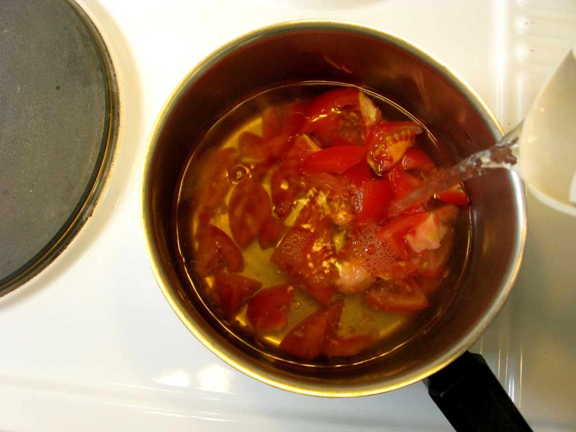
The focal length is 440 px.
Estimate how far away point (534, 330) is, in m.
0.194
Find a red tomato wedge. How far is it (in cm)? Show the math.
Position in the image: (308, 261)
Endpoints: (288, 230), (331, 298)
Size in the image = sqrt((331 - 288)**2 + (298 - 230)**2) = 80 px
Physical size ~ 4.0 cm
Distance = focal length * physical size / size in the image = 440 * 4.0 / 80 = 22.0 cm
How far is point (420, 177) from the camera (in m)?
0.231
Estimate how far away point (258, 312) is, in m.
0.213
